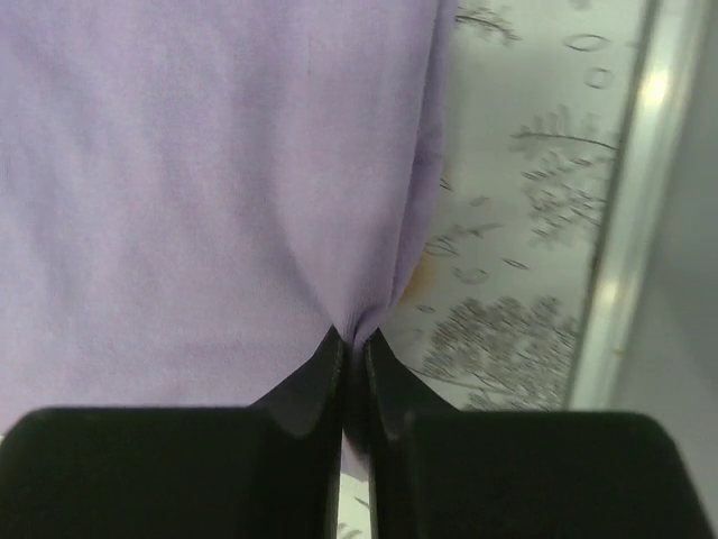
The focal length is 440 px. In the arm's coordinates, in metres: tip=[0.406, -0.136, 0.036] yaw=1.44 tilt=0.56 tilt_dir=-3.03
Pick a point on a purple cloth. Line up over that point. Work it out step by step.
Purple cloth: pixel (220, 165)
Going straight down, the gripper lands at: (363, 308)
Gap right in the picture ≈ -0.053 m
Gap up in the picture ≈ 0.052 m
Picture right, in the arm's axes = (cos(yaw), sin(yaw)) = (cos(1.44), sin(1.44)) = (0.130, 0.991)
Picture up, in the arm's axes = (-sin(yaw), cos(yaw)) = (-0.991, 0.130)
Move = gap right × picture right + gap up × picture up = -0.053 × (0.130, 0.991) + 0.052 × (-0.991, 0.130) = (-0.058, -0.046) m
Target = tip + move = (0.406, -0.136) + (-0.058, -0.046) = (0.348, -0.182) m
Distance to move = √((-0.058)² + (-0.046)²) = 0.074 m
Already lined up (within 0.02 m)? 0.074 ≥ 0.02, so no
